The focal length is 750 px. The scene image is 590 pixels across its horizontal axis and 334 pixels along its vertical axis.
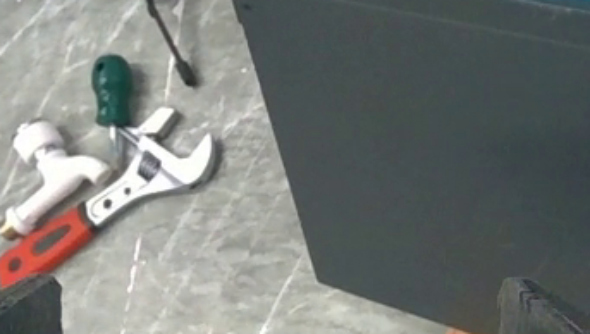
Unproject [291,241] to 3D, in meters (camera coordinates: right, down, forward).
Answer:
(-0.003, 0.058, 0.573)

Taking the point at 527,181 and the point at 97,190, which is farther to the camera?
the point at 97,190

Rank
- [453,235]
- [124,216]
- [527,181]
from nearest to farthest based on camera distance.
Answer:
[527,181], [453,235], [124,216]

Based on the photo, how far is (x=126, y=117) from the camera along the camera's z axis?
0.637m

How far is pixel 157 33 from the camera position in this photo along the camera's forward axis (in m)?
0.663

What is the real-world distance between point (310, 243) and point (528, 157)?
0.632 feet

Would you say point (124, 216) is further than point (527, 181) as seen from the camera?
Yes

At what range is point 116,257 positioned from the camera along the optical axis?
61.9 centimetres

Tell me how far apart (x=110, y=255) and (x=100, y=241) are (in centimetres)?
1.7

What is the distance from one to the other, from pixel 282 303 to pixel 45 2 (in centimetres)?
37.5

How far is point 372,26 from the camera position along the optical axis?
29.9cm

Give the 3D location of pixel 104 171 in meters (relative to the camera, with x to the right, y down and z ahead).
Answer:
(-0.160, 0.004, 0.628)

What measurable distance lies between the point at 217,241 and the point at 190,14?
204 mm

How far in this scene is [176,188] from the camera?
1.986ft

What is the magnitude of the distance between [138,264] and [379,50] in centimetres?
36.5

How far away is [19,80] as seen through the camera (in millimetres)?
699

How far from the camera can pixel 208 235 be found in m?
0.597

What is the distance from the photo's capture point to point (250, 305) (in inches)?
22.48

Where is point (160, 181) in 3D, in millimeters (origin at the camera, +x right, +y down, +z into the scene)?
(-109, 12, 608)

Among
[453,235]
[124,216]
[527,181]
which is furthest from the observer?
[124,216]

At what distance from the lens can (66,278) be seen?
2.065ft

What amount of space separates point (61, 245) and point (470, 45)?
0.439 metres
